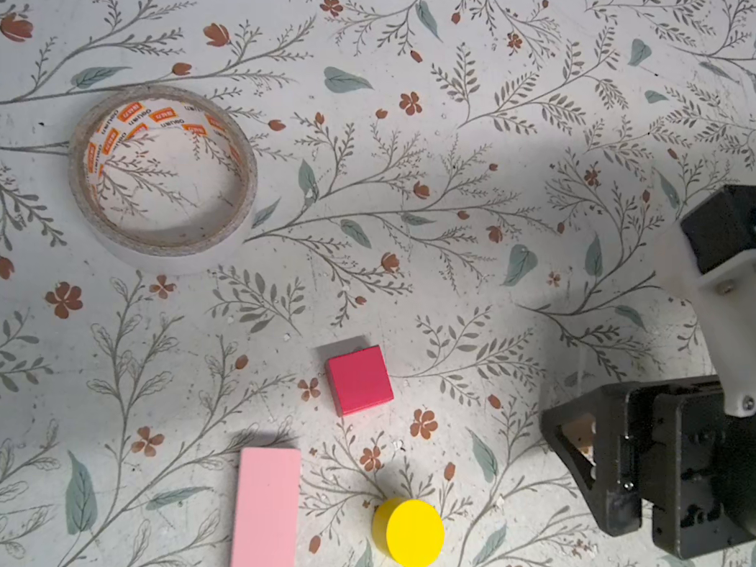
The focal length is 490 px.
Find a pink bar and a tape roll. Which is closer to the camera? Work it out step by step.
Pink bar: pixel (271, 466), depth ≈ 24.0 cm
Tape roll: pixel (161, 157), depth ≈ 27.4 cm
Depths: 24.0 < 27.4
Closer to the camera: pink bar
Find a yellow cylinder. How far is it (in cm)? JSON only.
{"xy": [406, 529], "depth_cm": 23.6}
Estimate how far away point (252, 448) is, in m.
0.240
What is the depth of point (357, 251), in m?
0.294
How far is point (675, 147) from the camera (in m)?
0.388
